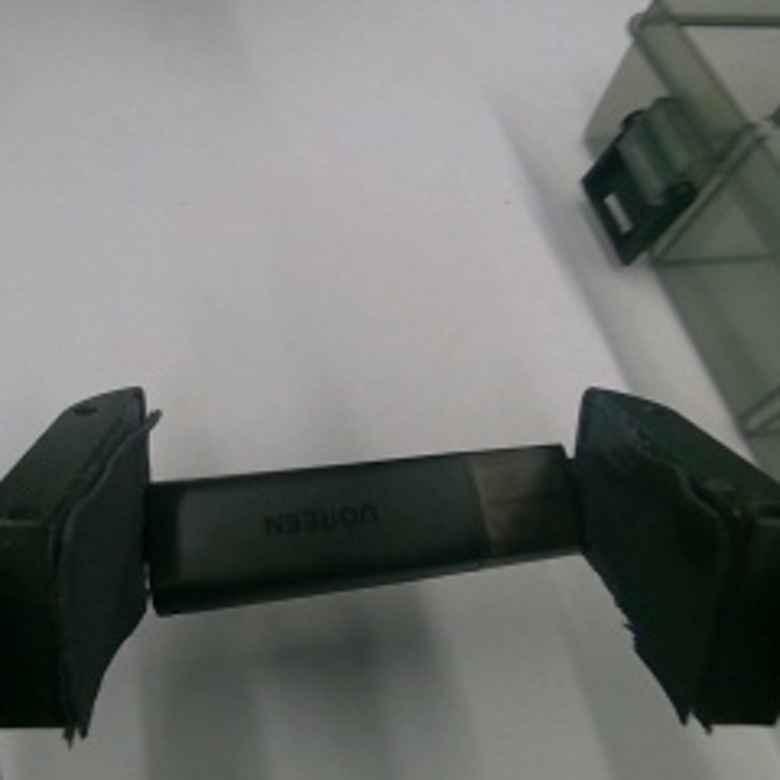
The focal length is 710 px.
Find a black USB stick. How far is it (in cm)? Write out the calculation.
Position in the image: (284, 534)
Edge pixels: (146, 550), (573, 503)
Apparent span = sqrt((573 - 146)^2 + (550 - 503)^2) = 430 px
True span: about 5.1 cm
Distance from the camera = focal length * true span / apparent span = 710 * 5.1 / 430 = 8.4 cm
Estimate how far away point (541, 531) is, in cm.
8.5
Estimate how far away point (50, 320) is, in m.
0.147
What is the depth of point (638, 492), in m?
0.074
